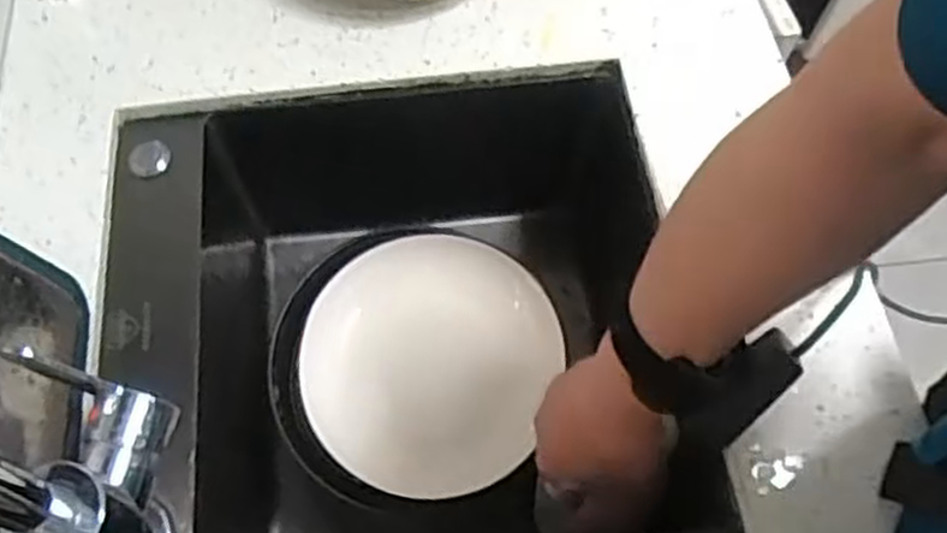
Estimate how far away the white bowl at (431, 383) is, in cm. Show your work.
Opposite edges: (297, 360), (566, 360)
Physical size ≈ 19.0 cm
Size in the image = 566 − 297 = 269 px
Focal length ≈ 880 px
Distance = focal length × physical size / size in the image = 880 × 19.0 / 269 = 62.2 cm
